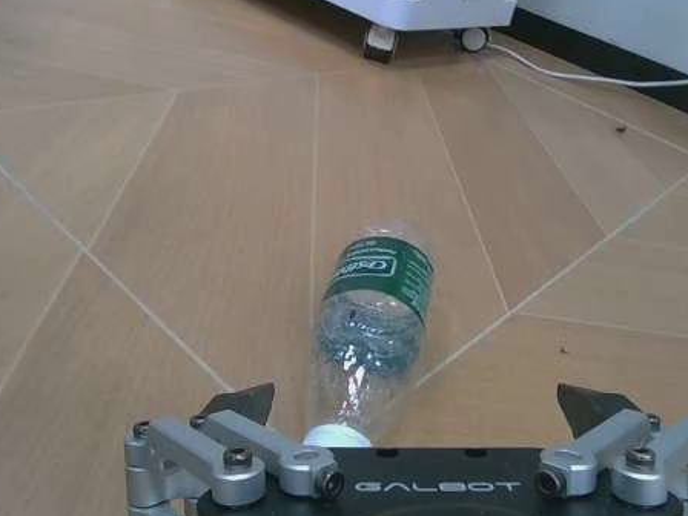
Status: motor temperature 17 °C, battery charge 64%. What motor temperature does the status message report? 17 °C
how far away is the spot at [208, 145] from the parquet floor at [89, 192]
I need it in cm. Looks like 12.7 centimetres.
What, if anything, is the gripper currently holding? The gripper does not appear to be holding anything.
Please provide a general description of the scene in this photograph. A clear plastic bottle with a green label and a white cap lies on a wood-patterned floor crossed by pale lines. The open jaws of a gripper are visible along the bottom edge. In the background, there is the lower part of a white object on casters, with a white cable running beside a dark baseboard.
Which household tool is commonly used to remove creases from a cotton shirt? A clothes iron
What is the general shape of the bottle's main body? Roughly cylindrical
